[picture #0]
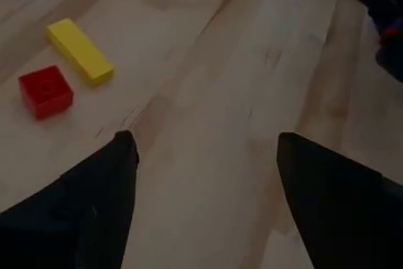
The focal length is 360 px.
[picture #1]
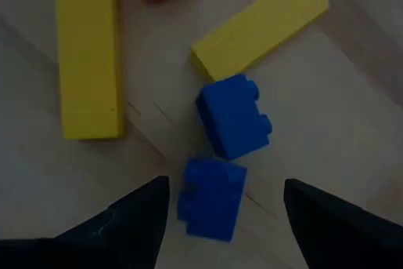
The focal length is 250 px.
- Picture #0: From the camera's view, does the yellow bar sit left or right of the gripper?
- left
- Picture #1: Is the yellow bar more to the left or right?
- left
